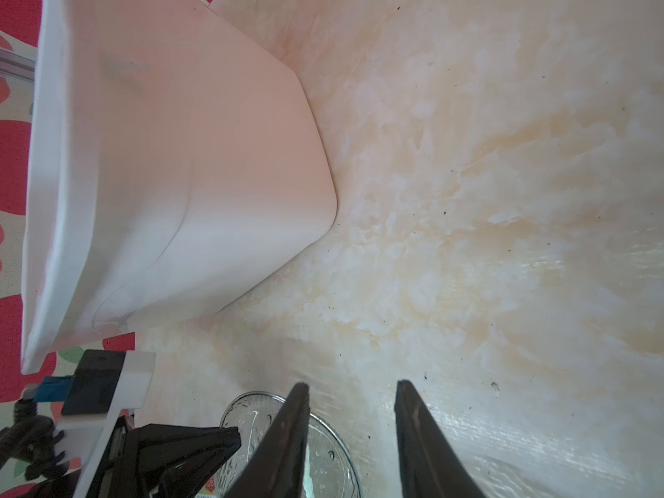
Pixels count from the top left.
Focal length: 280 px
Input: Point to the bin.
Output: [185, 172]
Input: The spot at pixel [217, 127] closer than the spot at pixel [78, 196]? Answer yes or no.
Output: No.
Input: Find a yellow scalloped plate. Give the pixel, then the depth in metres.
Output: Not in the image.
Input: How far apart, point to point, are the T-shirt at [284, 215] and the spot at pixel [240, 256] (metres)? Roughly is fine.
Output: Not found.
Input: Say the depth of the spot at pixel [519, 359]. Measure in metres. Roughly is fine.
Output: 0.16
